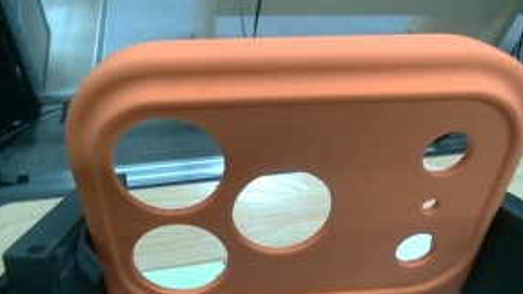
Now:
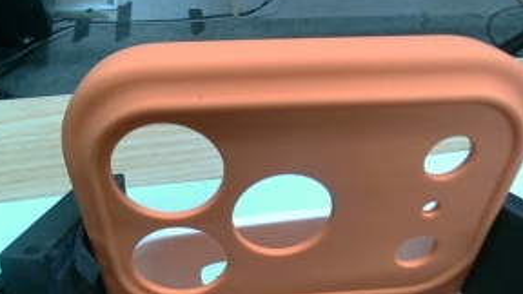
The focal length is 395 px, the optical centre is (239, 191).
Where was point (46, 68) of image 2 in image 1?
[33, 147]
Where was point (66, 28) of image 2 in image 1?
[54, 110]
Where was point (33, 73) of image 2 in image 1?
[21, 152]
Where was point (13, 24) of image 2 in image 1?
[5, 108]
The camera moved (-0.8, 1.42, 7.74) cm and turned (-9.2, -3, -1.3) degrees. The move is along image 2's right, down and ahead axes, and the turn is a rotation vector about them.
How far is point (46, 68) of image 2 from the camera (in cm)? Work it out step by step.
Match in image 1: (33, 147)
Lens distortion: small
Corrected for the turn = (33, 147) rotated by (9.2, 3, 1.3) degrees = (54, 79)
Parallax in y = 79 - 68 = 11 px
Pixels from centre = 79 - 191 = -112 px
Depth = (focal length * move down - pixels from centre * move ahead) / parallax = (395 * 1.42 - (-112) * 7.74) / 11 = (560.9 - (-866.88)) / 11 = 1427.78 / 11 = 129.8 cm
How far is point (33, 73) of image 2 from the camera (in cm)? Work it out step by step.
Match in image 1: (21, 152)
Lens distortion: small
Corrected for the turn = (21, 152) rotated by (9.2, 3, 1.3) degrees = (43, 84)
Parallax in y = 84 - 73 = 11 px
Pixels from centre = 84 - 191 = -107 px
Depth = (focal length * move down - pixels from centre * move ahead) / parallax = (395 * 1.42 - (-107) * 7.74) / 11 = (560.9 - (-828.18)) / 11 = 1389.08 / 11 = 126.3 cm
